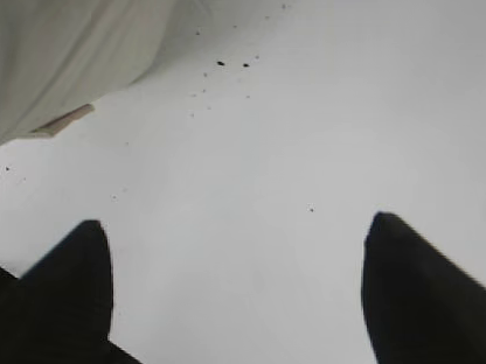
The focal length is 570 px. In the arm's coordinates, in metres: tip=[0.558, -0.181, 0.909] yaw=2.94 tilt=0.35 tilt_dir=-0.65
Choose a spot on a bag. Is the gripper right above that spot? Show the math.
Bag: at (21, 1)
Where the gripper would land: (326, 127)
Error right in the picture ≈ -0.065 m
Error up in the picture ≈ 0.052 m
Picture right, in the arm's axes = (cos(yaw), sin(yaw)) = (cos(2.94), sin(2.94)) = (-0.980, 0.200)
Picture up, in the arm's axes = (-sin(yaw), cos(yaw)) = (-0.200, -0.980)
Move = error right × picture right + error up × picture up = -0.065 × (-0.980, 0.200) + 0.052 × (-0.200, -0.980) = (0.053, -0.064) m
Target = tip + move = (0.558, -0.181) + (0.053, -0.064) = (0.611, -0.245) m
Distance to move = √(0.053² + (-0.064)²) = 0.083 m
Lined up (within 0.02 m)? 0.083 ≥ 0.02, so no
